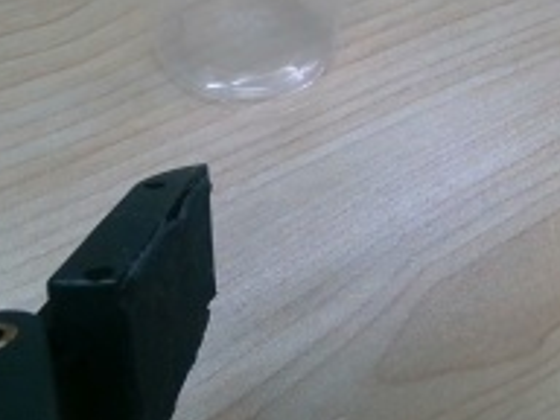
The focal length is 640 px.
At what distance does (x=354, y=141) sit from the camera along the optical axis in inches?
6.11

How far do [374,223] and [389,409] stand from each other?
0.135 feet

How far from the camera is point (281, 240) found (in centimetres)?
14.0

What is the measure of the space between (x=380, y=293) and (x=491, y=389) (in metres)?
0.03

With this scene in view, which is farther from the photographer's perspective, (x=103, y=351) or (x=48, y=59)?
(x=48, y=59)

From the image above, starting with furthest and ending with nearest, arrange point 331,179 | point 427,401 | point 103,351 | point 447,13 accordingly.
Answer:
point 447,13
point 331,179
point 427,401
point 103,351

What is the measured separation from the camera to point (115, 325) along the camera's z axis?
0.223 ft

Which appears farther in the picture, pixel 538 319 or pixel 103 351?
pixel 538 319

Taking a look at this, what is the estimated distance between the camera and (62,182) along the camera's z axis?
147mm

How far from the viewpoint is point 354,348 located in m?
0.13

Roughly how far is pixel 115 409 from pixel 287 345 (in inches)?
2.36

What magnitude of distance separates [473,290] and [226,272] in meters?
0.05

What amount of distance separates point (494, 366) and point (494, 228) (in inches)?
1.29

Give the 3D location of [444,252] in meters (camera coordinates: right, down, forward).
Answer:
(0.037, 0.009, 0.139)

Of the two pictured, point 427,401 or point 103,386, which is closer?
point 103,386

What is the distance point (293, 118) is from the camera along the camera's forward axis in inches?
6.24

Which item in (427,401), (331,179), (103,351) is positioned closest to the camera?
(103,351)

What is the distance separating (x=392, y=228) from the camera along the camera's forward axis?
5.60 inches

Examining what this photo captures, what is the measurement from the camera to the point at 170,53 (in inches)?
6.13

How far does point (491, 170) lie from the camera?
15.1 cm

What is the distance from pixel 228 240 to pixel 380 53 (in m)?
0.07

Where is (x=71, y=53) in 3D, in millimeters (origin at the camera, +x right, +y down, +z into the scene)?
(-54, -41, 169)

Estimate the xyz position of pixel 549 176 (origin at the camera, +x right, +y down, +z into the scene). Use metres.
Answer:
(0.067, -0.008, 0.151)
